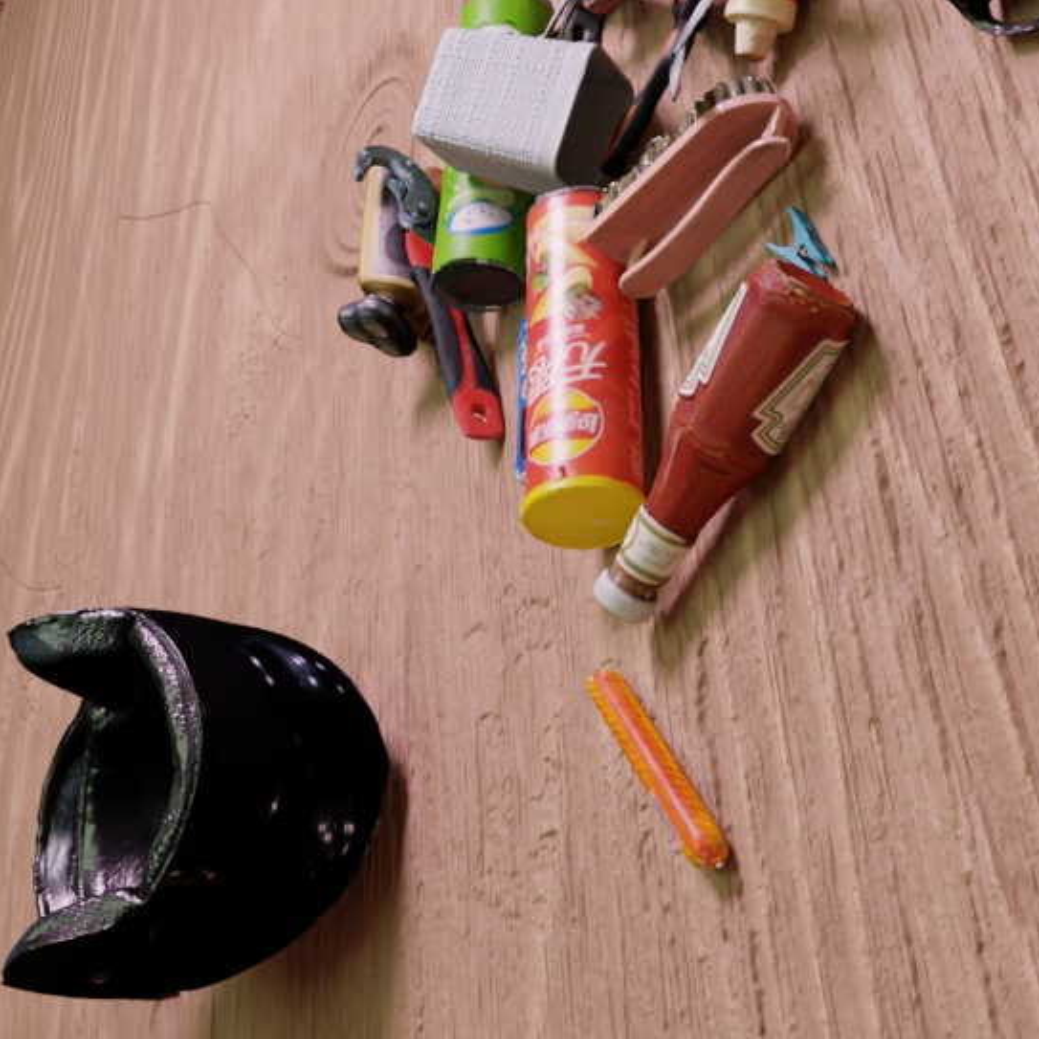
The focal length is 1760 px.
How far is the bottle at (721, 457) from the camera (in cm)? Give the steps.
Opposite edges: (818, 276), (613, 616)
Real size across the view ≈ 20.6 cm
Size in the image = √((818 − 613)² + (616 − 276)²) = 397 px
Distance from the camera = focal length × real size / size in the image = 1760 × 20.6 / 397 = 91.3 cm
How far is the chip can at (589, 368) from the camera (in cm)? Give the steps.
Opposite edges: (582, 187), (582, 551)
Real size across the view ≈ 21.4 cm
Size in the image = 551 − 187 = 364 px
Distance from the camera = focal length × real size / size in the image = 1760 × 21.4 / 364 = 103.5 cm
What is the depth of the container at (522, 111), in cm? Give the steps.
Opposite edges: (415, 111), (628, 110)
Real size across the view ≈ 13.8 cm
Size in the image = √((628 − 415)² + (111 − 110)²) = 213 px
Distance from the camera = focal length × real size / size in the image = 1760 × 13.8 / 213 = 114.0 cm
